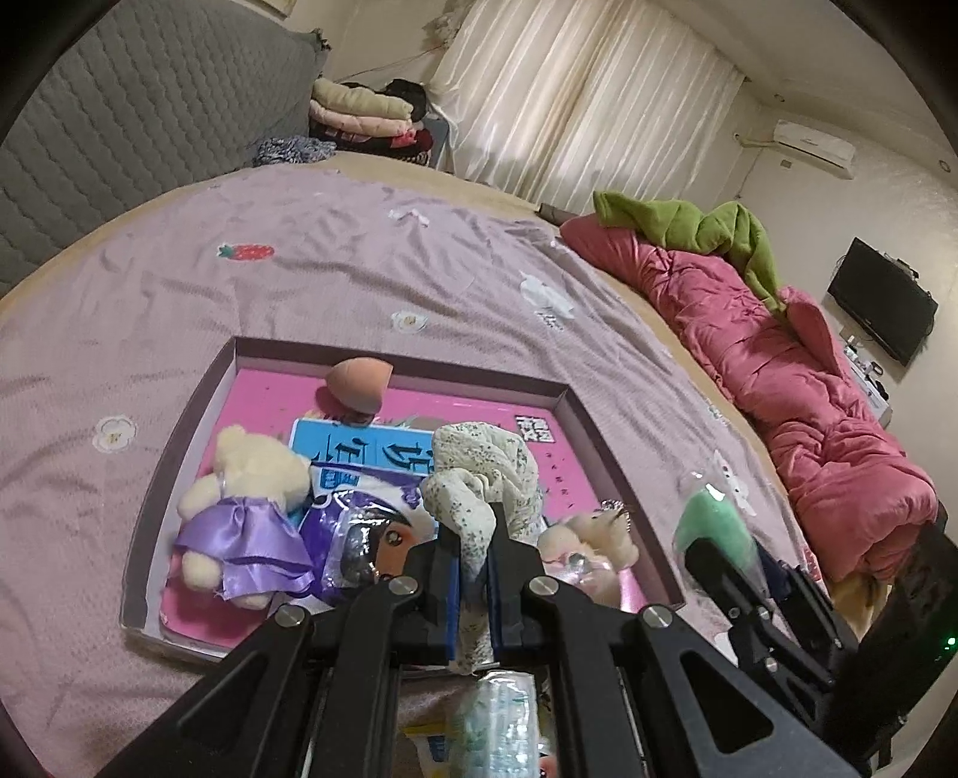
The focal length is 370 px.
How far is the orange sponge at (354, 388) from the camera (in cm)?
26.3
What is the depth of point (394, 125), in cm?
125.1
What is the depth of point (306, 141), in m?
0.976
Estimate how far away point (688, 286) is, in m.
0.773
